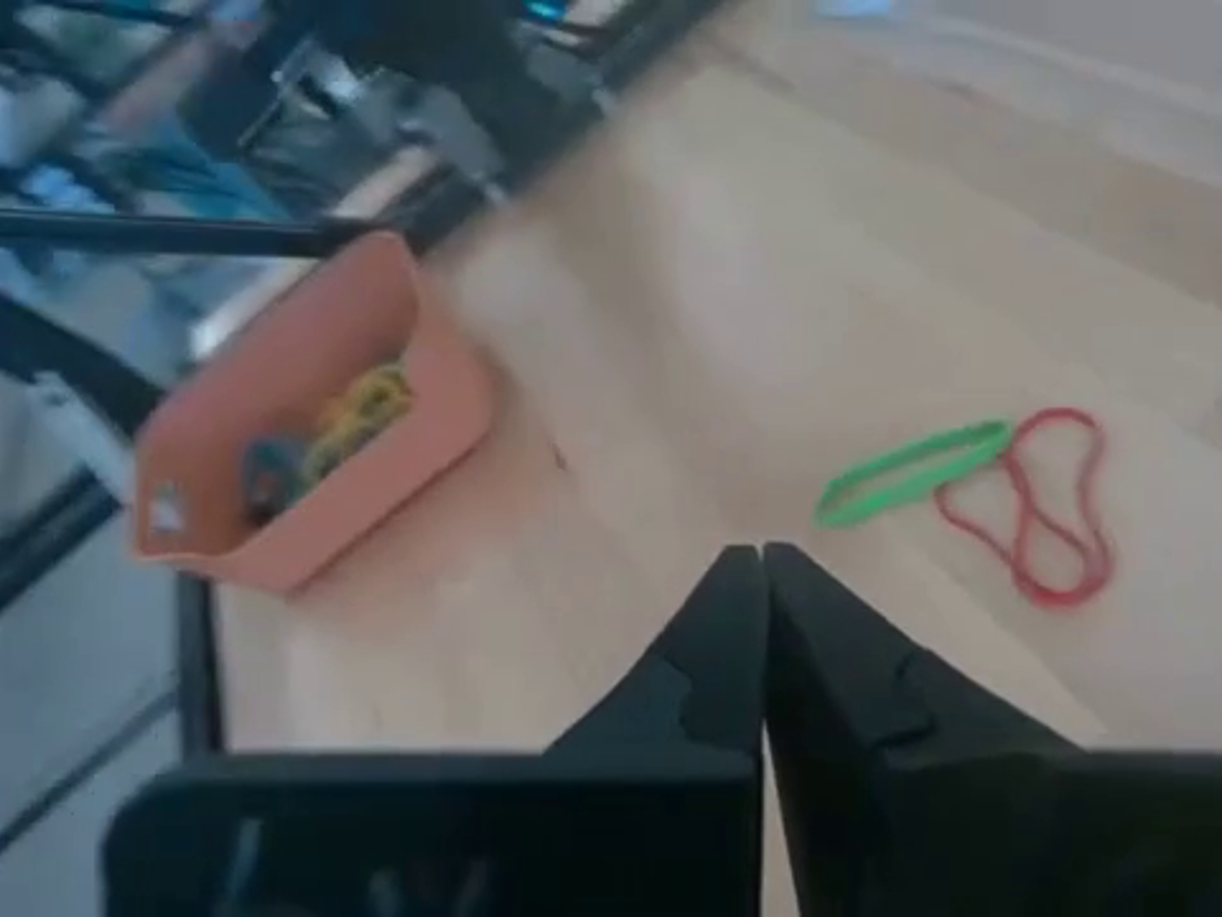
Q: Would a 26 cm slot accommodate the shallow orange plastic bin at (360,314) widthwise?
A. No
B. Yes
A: B. Yes
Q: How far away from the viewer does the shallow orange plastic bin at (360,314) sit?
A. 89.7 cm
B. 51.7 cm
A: B. 51.7 cm
